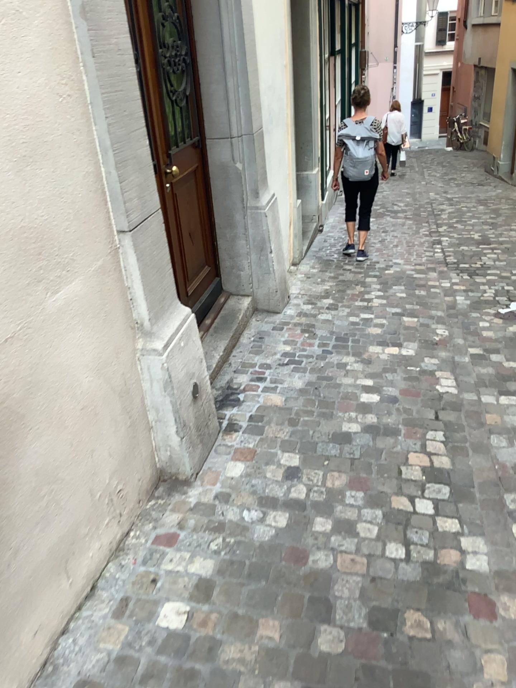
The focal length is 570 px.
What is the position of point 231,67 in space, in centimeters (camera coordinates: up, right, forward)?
(167, -16, 352)

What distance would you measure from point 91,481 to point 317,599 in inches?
32.8

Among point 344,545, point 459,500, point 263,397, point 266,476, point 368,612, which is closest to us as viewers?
point 368,612

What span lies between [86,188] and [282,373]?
1.83m

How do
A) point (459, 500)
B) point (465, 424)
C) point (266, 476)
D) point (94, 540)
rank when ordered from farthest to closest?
point (465, 424)
point (266, 476)
point (459, 500)
point (94, 540)

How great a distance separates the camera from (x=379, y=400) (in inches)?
119

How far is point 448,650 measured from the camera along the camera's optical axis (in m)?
1.67

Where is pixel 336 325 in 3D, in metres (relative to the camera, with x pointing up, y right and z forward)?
(0.08, 0.56, 4.00)

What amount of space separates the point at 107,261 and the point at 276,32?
3242 millimetres

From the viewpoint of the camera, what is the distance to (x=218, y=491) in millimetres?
2369

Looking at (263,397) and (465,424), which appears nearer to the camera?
(465,424)

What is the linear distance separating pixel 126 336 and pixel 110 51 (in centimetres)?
97

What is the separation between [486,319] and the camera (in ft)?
13.5

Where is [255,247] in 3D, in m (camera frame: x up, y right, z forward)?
(0.63, -0.01, 4.05)

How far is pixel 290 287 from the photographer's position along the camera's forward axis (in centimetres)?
475

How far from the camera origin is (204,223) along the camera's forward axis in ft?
12.4

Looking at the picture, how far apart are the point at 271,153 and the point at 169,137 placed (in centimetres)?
127

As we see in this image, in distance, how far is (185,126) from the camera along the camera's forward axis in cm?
349

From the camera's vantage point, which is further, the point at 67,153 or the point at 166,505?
the point at 166,505

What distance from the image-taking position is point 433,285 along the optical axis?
4840mm

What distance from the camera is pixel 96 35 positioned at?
5.84 feet

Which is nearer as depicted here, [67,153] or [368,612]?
[67,153]

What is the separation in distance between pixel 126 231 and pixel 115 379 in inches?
21.0
